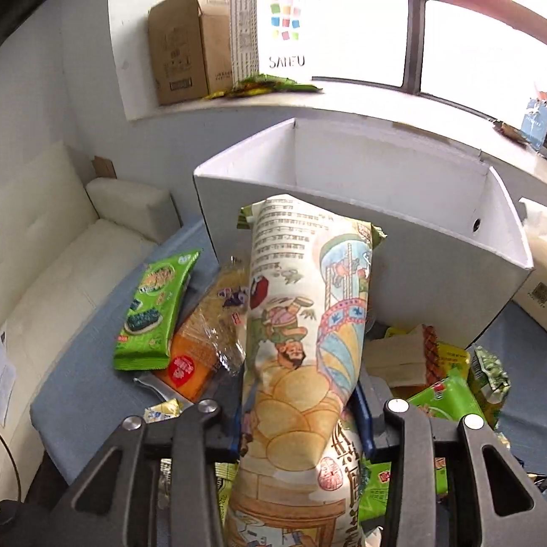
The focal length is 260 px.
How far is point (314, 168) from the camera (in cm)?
36.3
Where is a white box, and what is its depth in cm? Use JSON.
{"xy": [431, 269], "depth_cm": 16.9}
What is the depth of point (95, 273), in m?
0.666
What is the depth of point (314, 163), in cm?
35.6
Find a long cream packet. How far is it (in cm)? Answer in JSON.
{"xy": [305, 345], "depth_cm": 7.5}
